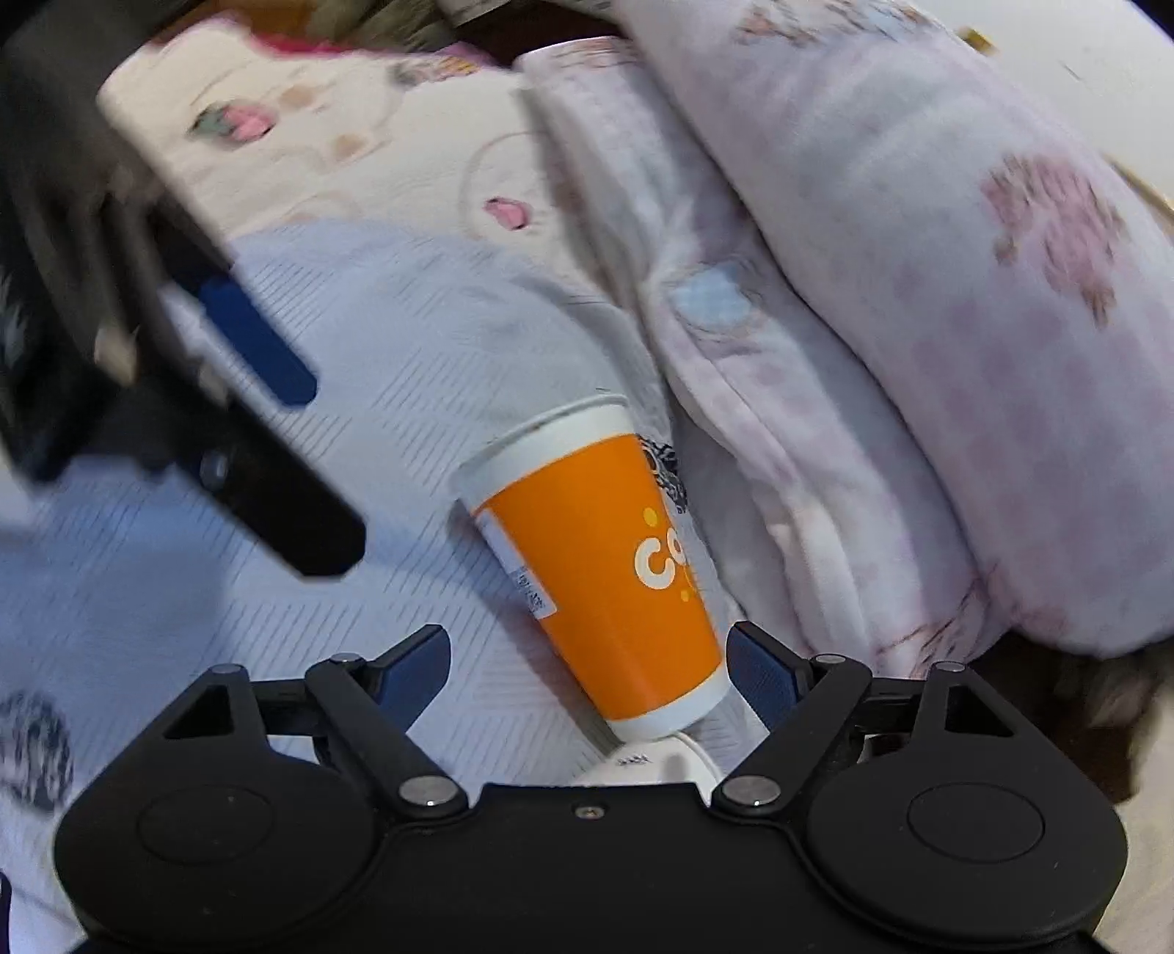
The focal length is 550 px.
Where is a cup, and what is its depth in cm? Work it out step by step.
Pixel: (610, 564)
Endpoints: (528, 422), (685, 728)
Apparent size = √((685 − 528)² + (728 − 422)²) = 344 px
Real size ≈ 14.2 cm
Depth = focal length × real size / apparent size = 550 × 14.2 / 344 = 22.7 cm
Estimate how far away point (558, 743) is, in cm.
23.7
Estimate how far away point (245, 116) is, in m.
0.296
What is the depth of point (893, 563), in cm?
25.0
